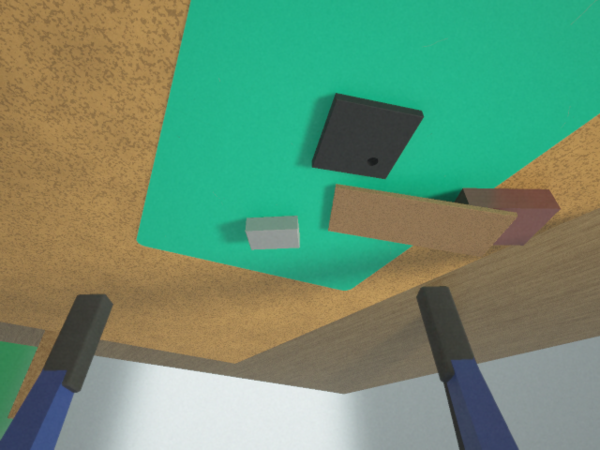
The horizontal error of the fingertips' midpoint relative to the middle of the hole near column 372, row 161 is 13 cm.
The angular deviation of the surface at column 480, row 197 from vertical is 0 degrees.
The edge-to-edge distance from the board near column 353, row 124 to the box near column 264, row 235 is 8 cm.
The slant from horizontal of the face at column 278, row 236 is 0 degrees.
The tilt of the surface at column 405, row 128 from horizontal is 0 degrees.
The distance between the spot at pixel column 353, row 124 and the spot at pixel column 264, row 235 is 16 cm.
